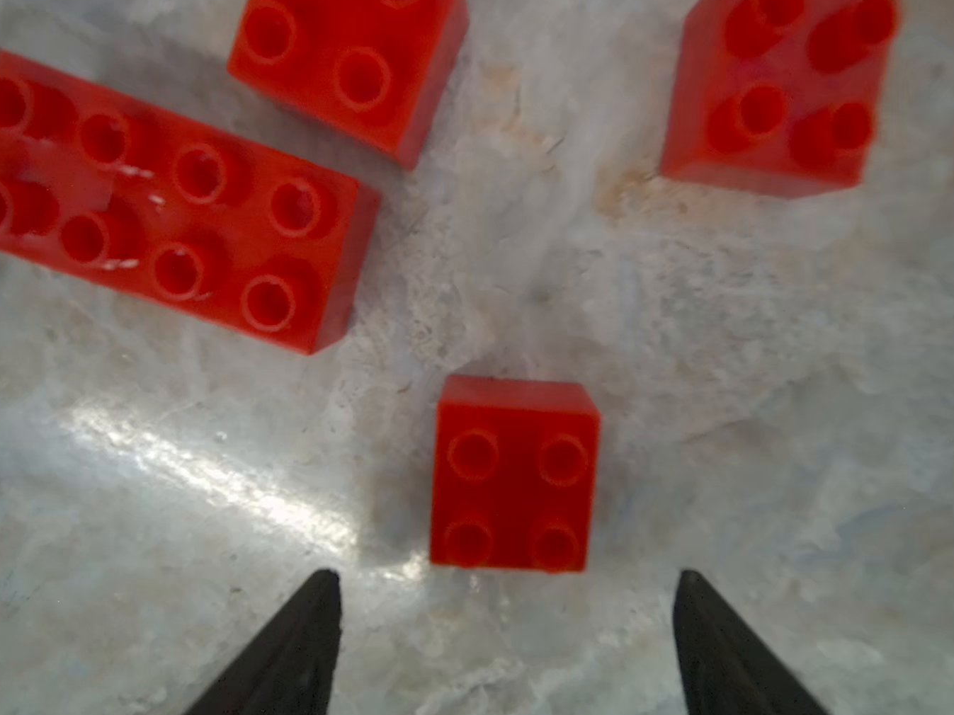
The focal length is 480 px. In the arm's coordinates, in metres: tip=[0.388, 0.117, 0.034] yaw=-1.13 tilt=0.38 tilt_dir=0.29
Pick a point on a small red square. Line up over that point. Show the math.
Small red square: at (515, 473)
Spot straight below the gripper: (514, 539)
Offset right in the picture ≈ -0.002 m
Offset up in the picture ≈ 0.024 m
Picture right, in the arm's axes = (cos(yaw), sin(yaw)) = (cos(-1.13), sin(-1.13)) = (0.427, -0.904)
Picture up, in the arm's axes = (-sin(yaw), cos(yaw)) = (0.904, 0.427)
Move = offset right × picture right + offset up × picture up = -0.002 × (0.427, -0.904) + 0.024 × (0.904, 0.427) = (0.021, 0.012) m
New position = tip + move = (0.388, 0.117) + (0.021, 0.012) = (0.409, 0.129) m
Distance to move = √(0.021² + 0.012²) = 0.024 m
Lined up before moving (within 0.02 m)? 0.024 ≥ 0.02, so no
